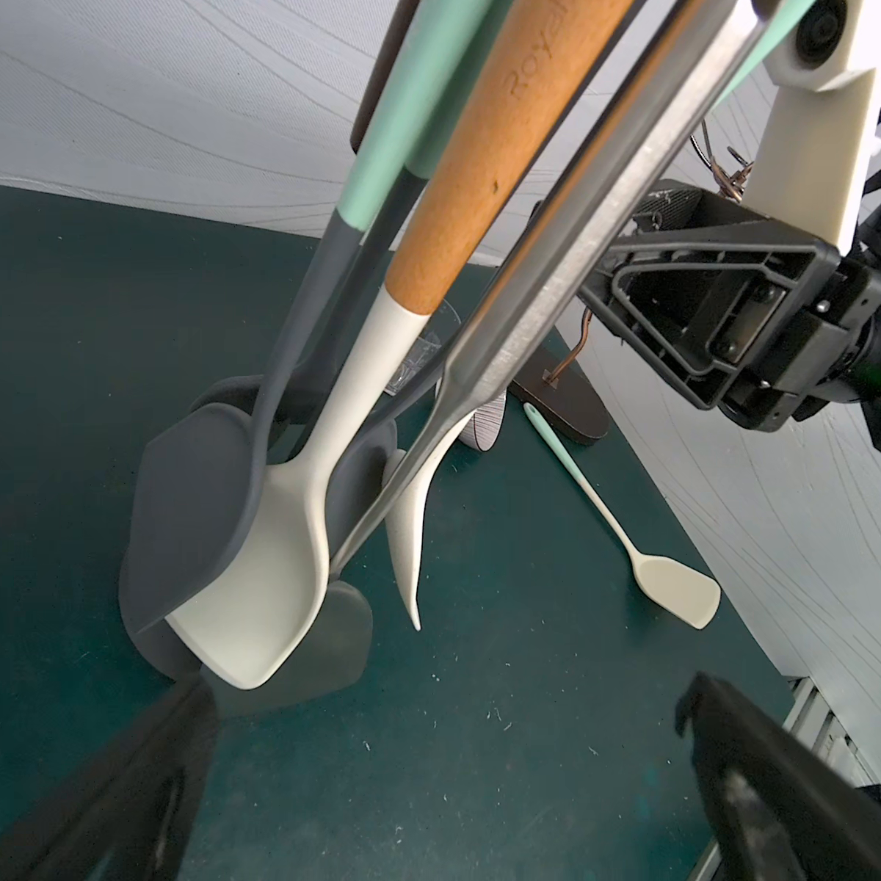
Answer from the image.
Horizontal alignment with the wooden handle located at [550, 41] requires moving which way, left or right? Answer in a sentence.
To line up with the wooden handle located at [550, 41], the gripper must shift right.
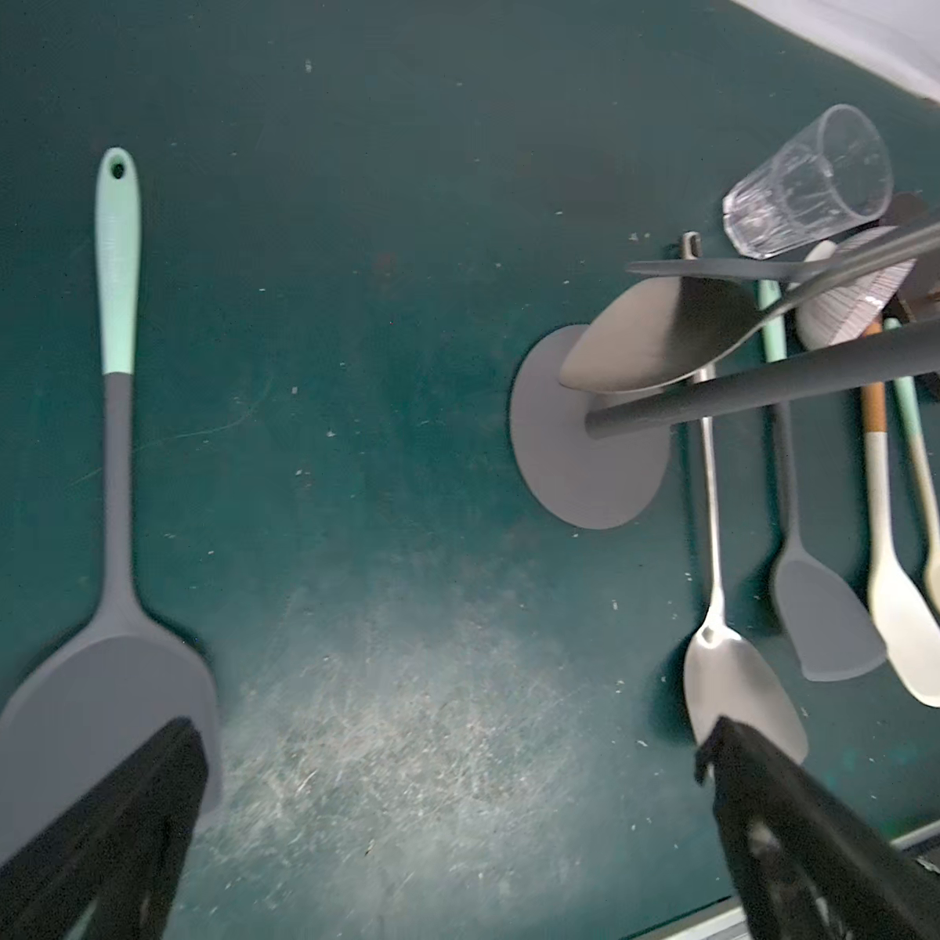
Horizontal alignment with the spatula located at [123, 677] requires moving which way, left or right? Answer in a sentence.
To line up with the spatula located at [123, 677], the gripper must shift left.
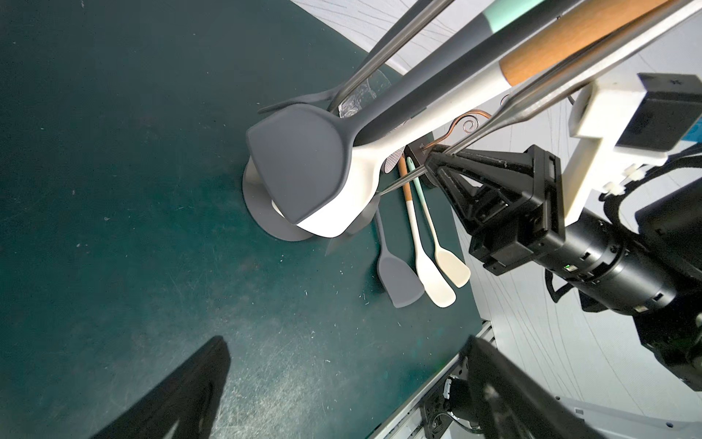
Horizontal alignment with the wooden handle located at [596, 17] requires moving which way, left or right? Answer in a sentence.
To line up with the wooden handle located at [596, 17], the gripper must shift right.
